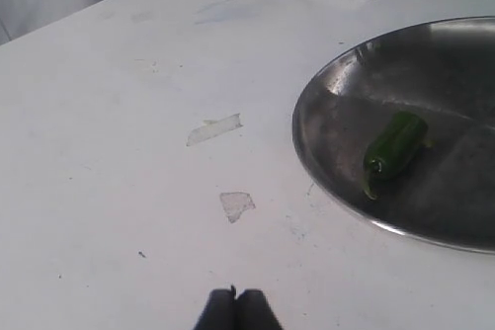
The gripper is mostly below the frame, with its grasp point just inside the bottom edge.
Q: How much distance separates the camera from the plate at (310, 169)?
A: roughly 32.8 cm
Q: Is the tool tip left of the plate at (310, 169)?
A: yes
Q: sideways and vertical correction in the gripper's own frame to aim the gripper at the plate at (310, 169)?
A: 5.3 cm right, then 2.7 cm down
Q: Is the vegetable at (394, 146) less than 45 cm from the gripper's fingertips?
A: yes
